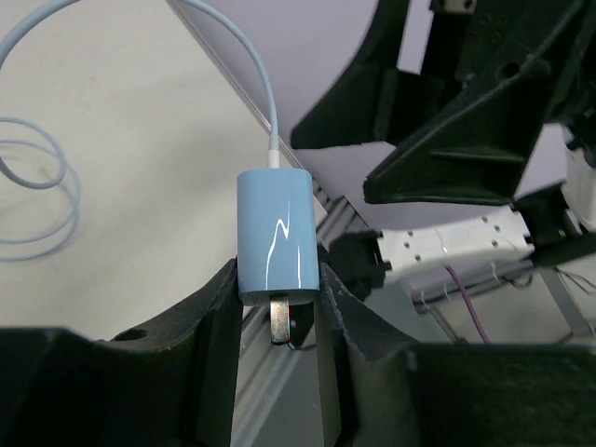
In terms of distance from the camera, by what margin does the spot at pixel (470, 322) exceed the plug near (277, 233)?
78.7 centimetres.
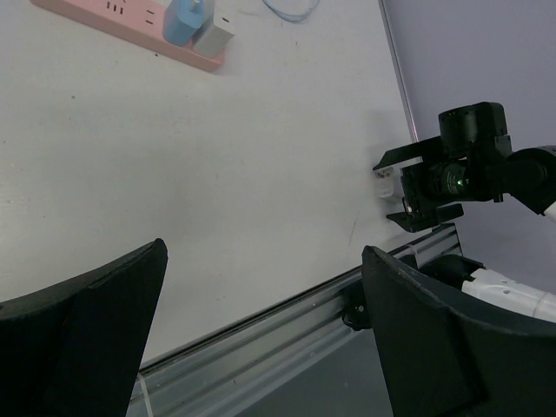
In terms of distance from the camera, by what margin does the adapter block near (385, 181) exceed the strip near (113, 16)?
25.1 centimetres.
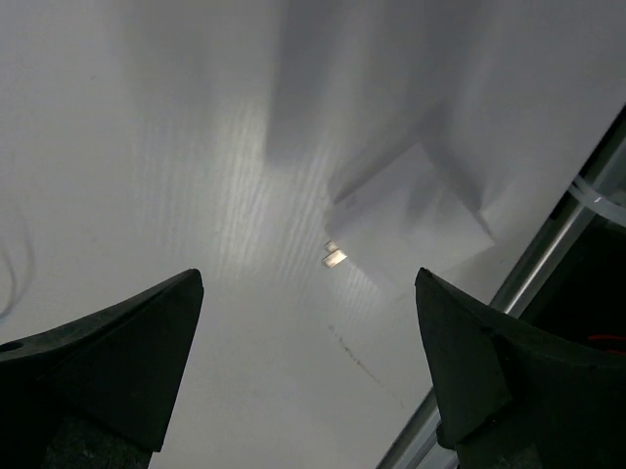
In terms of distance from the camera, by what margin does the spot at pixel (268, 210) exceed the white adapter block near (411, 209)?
2.9 centimetres.
